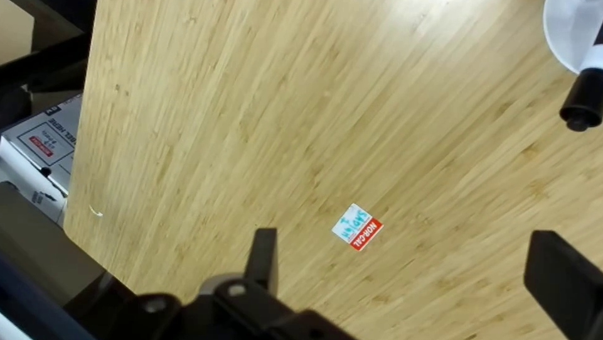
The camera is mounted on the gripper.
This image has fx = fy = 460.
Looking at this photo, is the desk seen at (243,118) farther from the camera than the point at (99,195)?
nope

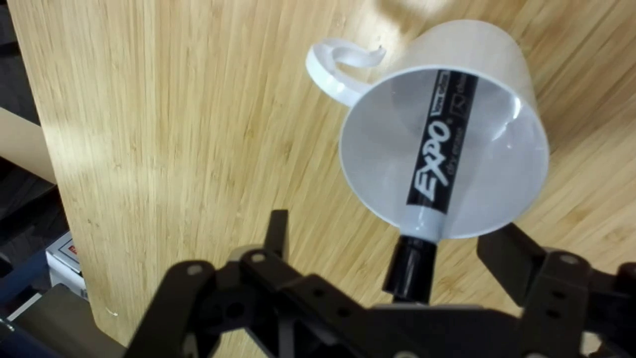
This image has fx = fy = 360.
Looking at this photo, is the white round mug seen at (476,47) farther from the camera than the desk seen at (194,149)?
nope

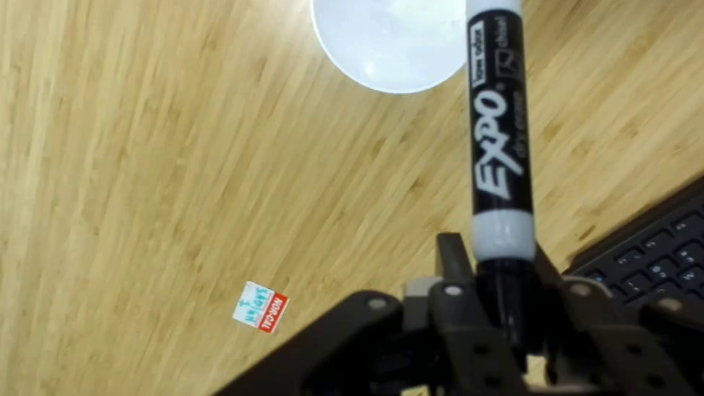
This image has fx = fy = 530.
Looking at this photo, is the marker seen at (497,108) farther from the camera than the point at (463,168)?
nope

